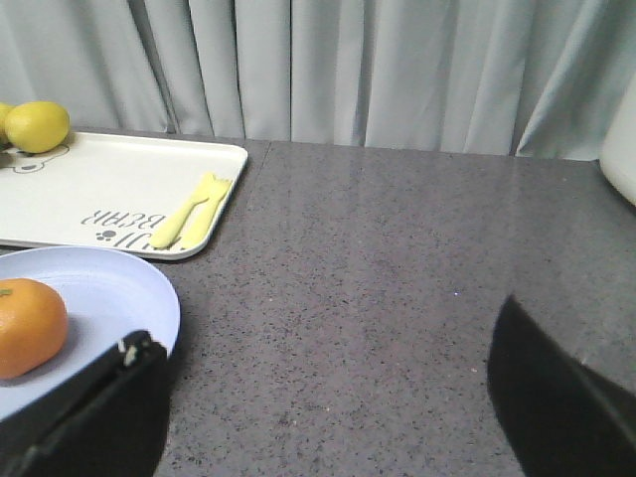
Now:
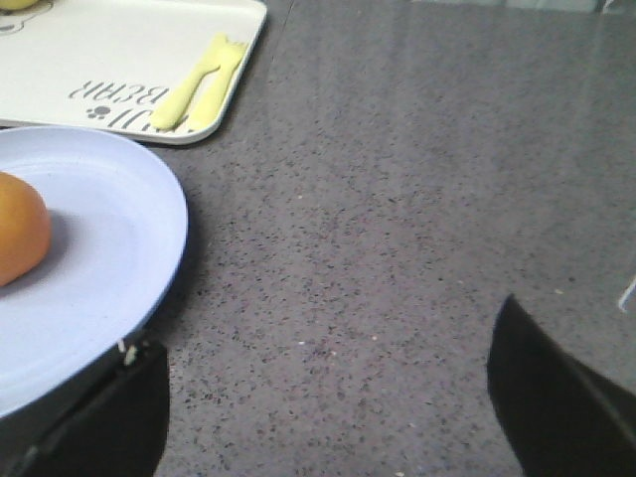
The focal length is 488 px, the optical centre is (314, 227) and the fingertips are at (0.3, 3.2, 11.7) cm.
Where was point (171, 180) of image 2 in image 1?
[166, 284]
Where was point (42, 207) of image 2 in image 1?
[64, 308]
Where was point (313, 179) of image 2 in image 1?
[282, 285]
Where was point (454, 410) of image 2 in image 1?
[390, 463]
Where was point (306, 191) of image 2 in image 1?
[276, 295]
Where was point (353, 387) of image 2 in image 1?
[309, 448]
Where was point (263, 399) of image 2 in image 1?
[236, 460]
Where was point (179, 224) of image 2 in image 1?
[173, 320]
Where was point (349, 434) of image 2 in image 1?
out of view
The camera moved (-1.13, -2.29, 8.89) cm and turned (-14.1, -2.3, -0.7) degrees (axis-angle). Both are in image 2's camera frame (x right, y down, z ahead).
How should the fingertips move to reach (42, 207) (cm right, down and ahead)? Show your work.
In image 1: (64, 308)
Lens distortion: small
Corrected for the turn = (64, 308) rotated by (14.1, 2.3, 0.7) degrees = (90, 184)
Shift in x = 90 − 42 = 48 px
Pixels from centre = 90 − 314 = -224 px
Depth = (focal length × move right − pixels from centre × move ahead) ÷ shift = (488 × (-1.13) − (-224) × 8.89) ÷ 48 = (-551.44 − (-1991.36)) ÷ 48 = 1439.92 ÷ 48 = 30.0 cm
Right of the camera = (x − centre x) × depth ÷ focal length = (42 − 314) × 30.0 ÷ 488 = -16.7 cm
Down from the camera = (y − centre y) × depth ÷ focal length = (207 − 227) × 30.0 ÷ 488 = -1.2 cm
From the fingertips = (right, down, depth) − fingertips = (-16.7, -1.2, 30.0) − (0.3, 3.2, 11.7) = (-17.0, -4.4, 18.3) cm
Would the fingertips close on that exact spot? no
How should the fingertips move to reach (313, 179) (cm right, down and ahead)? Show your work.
In image 1: (282, 285)
Lens distortion: small
Corrected for the turn = (282, 285) rotated by (14.1, 2.3, 0.7) degrees = (302, 164)
Shift in y = 164 − 179 = -15 px
Pixels from centre = 164 − 227 = -63 px
Depth = (focal length × move down − pixels from centre × move ahead) ÷ shift = (488 × (-2.29) − (-63) × 8.89) ÷ (-15) = (-1117.52 − (-560.07)) ÷ (-15) = -557.45 ÷ (-15) = 37.2 cm
Right of the camera = (x − centre x) × depth ÷ focal length = (313 − 314) × 37.2 ÷ 488 = -0.1 cm
Down from the camera = (y − centre y) × depth ÷ focal length = (179 − 227) × 37.2 ÷ 488 = -3.7 cm
From the fingertips = (right, down, depth) − fingertips = (-0.1, -3.7, 37.2) − (0.3, 3.2, 11.7) = (-0.4, -6.9, 25.5) cm
Would the fingertips close on that exact spot? no
